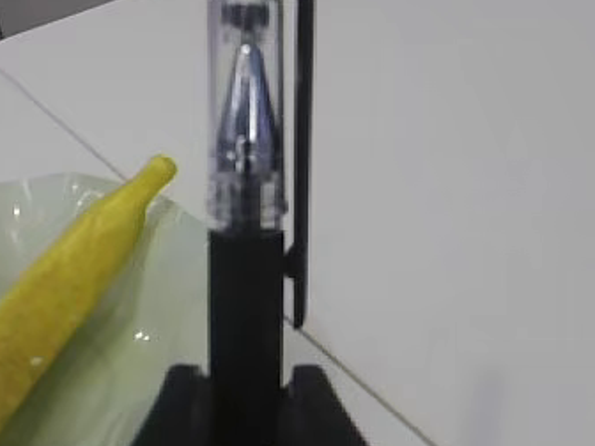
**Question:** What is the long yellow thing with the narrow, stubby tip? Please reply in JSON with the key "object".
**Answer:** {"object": "banana"}

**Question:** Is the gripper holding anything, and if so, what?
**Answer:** a black pen with a clear cap

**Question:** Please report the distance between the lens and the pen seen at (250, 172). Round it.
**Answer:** 0.11 m

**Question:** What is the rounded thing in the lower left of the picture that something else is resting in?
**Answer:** a pale green bowl

